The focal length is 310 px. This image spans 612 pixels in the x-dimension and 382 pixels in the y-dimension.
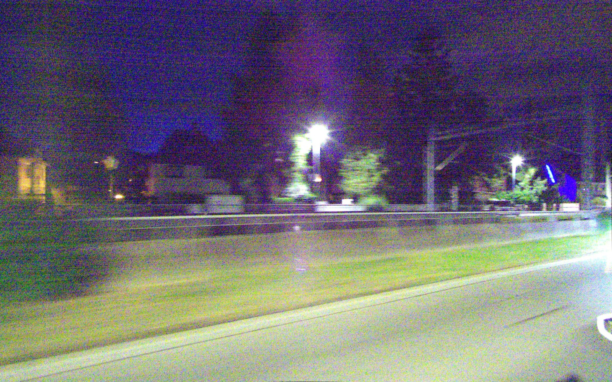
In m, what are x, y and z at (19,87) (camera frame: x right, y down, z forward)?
(-3.59, -1.27, 3.90)

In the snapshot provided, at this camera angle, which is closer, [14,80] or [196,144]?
[14,80]

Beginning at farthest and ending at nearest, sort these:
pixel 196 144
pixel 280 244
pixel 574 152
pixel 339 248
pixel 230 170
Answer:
pixel 196 144 > pixel 230 170 > pixel 574 152 > pixel 339 248 > pixel 280 244

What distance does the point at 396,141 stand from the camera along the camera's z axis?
1090 inches

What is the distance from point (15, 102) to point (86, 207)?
4.86ft

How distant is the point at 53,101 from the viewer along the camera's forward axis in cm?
425

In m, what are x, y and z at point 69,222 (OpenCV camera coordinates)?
(-3.10, 0.37, 4.07)

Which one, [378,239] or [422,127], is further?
[422,127]

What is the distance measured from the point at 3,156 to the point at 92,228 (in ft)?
125

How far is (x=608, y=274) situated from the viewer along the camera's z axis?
6156mm

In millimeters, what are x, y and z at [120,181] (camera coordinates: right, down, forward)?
(-7187, -424, 12007)

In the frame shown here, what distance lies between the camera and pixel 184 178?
34590 millimetres

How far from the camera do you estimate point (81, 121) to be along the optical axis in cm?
456

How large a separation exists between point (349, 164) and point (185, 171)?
1850 centimetres

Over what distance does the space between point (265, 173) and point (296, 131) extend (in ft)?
12.2

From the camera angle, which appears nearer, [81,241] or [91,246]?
[81,241]

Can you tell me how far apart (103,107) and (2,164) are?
37.5m

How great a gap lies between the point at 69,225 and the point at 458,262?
681 centimetres

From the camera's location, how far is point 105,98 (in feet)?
15.1

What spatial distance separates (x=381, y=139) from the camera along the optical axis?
2660 cm

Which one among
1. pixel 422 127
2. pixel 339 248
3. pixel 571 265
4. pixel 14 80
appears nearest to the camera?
pixel 14 80

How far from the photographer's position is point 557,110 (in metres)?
14.4

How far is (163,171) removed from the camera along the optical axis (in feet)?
110
